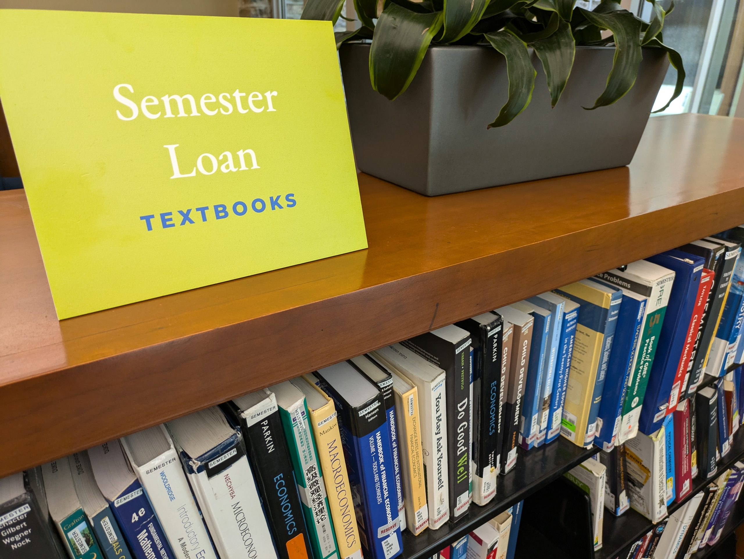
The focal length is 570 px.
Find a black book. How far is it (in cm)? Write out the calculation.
Location: (457, 400)
Edge pixels: (445, 326), (464, 512)
Apparent size = sqrt((464 - 445)^2 + (512 - 326)^2) = 187 px
Real size: about 24.3 cm
Distance = focal length * real size / apparent size = 570 * 24.3 / 187 = 74.1 cm
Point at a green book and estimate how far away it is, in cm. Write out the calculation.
Location: (649, 337)
Edge pixels: (632, 437), (647, 261)
Apparent size = sqrt((647 - 632)^2 + (437 - 261)^2) = 177 px
Real size: about 27.4 cm
Distance = focal length * real size / apparent size = 570 * 27.4 / 177 = 88.2 cm
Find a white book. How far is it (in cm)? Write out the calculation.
Location: (428, 424)
Edge pixels: (409, 350), (448, 519)
Apparent size = sqrt((448 - 409)^2 + (519 - 350)^2) = 173 px
Real size: about 22.6 cm
Distance = focal length * real size / apparent size = 570 * 22.6 / 173 = 74.5 cm
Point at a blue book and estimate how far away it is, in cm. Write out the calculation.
Location: (671, 335)
Edge pixels: (650, 433), (686, 253)
Apparent size = sqrt((686 - 650)^2 + (433 - 253)^2) = 184 px
Real size: about 29.6 cm
Distance = focal length * real size / apparent size = 570 * 29.6 / 184 = 91.7 cm
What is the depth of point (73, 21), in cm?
49.5
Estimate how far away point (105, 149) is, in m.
0.514
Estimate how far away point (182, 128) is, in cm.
54.3
